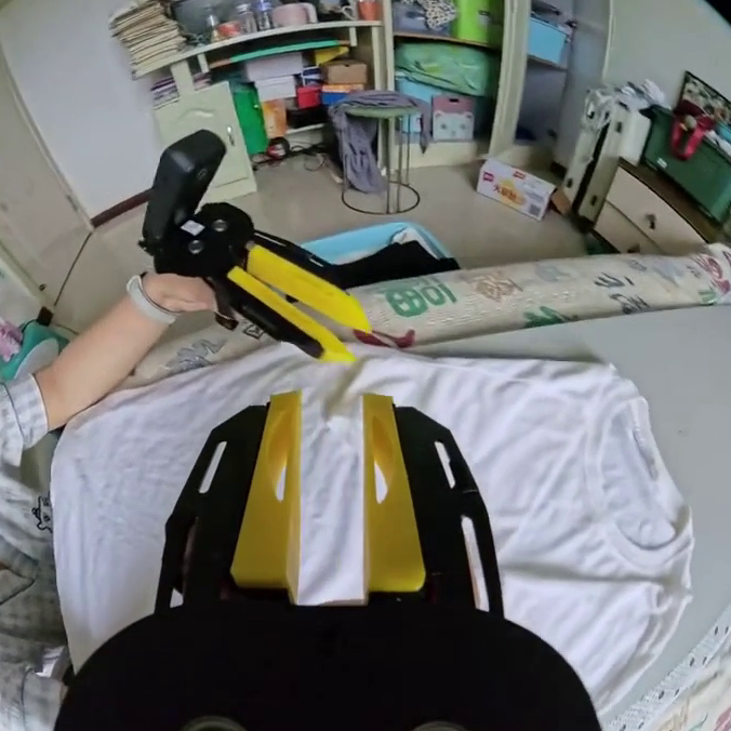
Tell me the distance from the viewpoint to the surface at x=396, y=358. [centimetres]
It's roughly 40.9 centimetres from the lens.

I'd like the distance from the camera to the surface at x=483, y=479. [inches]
That's 12.6 inches.

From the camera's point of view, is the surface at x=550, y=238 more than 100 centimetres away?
Yes

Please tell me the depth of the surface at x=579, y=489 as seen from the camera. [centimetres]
The depth is 30.8 centimetres.

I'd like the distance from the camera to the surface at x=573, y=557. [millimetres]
It's 261 millimetres away.

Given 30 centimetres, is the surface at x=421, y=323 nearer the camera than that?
No

